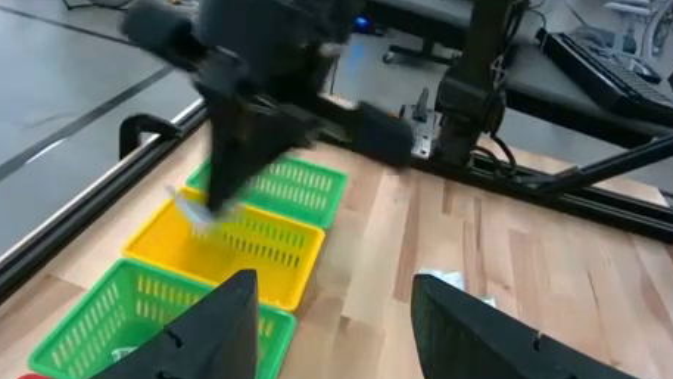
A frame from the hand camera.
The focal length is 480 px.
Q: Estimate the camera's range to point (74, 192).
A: 171.1 centimetres
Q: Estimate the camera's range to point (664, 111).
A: 88.8 centimetres
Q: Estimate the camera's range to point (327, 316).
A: 45.5 centimetres
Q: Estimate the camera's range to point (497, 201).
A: 68.9 centimetres
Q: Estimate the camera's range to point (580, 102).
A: 92.5 centimetres
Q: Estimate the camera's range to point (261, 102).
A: 26.6 centimetres
